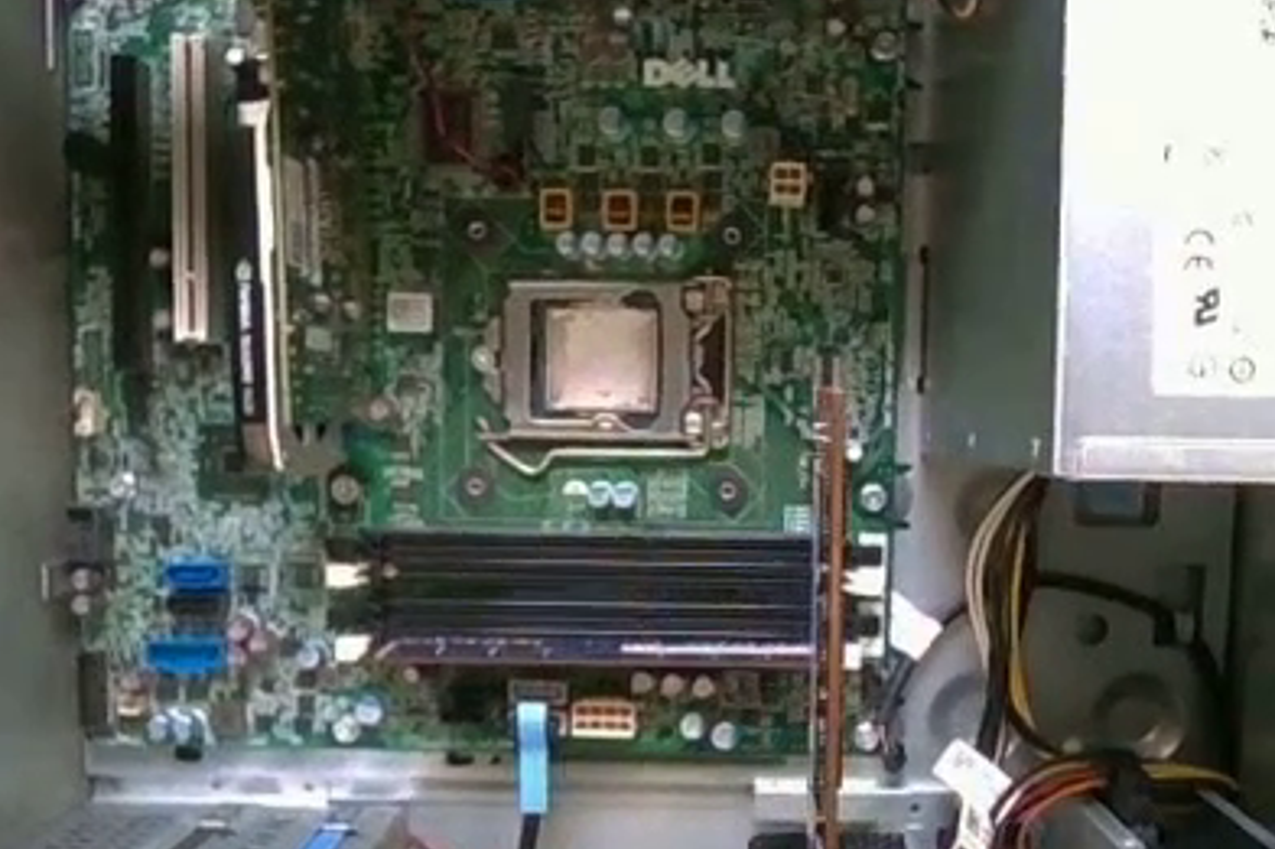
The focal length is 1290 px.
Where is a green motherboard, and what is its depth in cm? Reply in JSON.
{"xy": [580, 226], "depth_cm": 37.8}
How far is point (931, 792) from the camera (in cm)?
39.7
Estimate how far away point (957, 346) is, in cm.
33.8
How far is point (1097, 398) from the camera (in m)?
0.242
